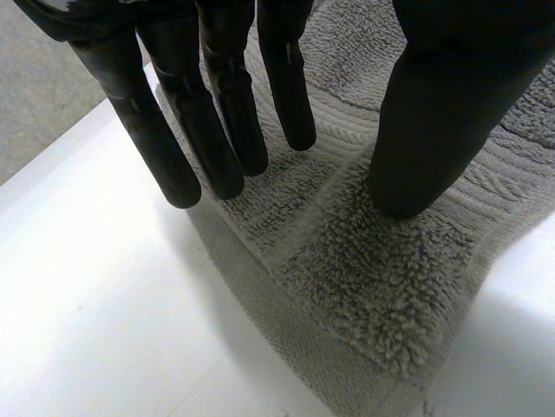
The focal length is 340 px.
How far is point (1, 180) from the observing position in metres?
0.509

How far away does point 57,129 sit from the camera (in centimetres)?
52.5

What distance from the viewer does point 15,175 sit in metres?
0.506

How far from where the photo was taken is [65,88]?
513mm

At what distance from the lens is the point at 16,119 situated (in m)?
0.493

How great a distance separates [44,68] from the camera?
491mm

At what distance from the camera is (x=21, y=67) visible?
18.79 inches

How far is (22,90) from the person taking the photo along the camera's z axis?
486 millimetres

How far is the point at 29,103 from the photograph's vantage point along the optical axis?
1.625 feet
